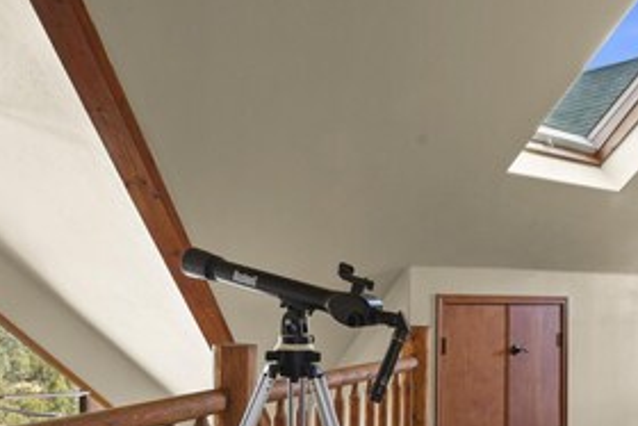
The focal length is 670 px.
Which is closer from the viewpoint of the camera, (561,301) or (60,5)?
(60,5)

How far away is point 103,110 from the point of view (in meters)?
2.48

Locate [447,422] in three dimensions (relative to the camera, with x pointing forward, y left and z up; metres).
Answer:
(3.52, -0.70, -1.14)

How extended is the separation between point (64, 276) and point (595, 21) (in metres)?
3.39

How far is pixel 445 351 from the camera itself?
3.54 m

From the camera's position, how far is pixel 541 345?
397cm

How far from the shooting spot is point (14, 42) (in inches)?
104

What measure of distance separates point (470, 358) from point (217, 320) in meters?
1.37

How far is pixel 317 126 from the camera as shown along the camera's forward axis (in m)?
2.66

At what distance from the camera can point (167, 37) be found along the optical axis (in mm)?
2237

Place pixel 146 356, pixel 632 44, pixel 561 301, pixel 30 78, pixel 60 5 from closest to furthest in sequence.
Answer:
pixel 60 5 < pixel 30 78 < pixel 632 44 < pixel 561 301 < pixel 146 356

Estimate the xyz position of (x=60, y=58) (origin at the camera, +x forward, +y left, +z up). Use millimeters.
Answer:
(2339, 759, 456)

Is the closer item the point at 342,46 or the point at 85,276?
the point at 342,46

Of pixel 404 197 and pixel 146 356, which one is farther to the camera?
pixel 146 356

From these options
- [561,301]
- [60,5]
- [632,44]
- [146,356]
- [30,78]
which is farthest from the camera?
[146,356]

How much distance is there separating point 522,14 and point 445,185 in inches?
34.0

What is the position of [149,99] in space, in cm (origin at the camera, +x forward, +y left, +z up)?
(241, 52, 36)

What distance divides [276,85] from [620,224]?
2.57 meters

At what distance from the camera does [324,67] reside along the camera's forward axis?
8.07 ft

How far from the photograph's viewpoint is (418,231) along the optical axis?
10.9 feet

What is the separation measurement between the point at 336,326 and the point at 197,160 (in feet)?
4.68

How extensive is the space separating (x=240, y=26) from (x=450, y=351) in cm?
207

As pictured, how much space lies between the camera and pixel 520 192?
337 cm
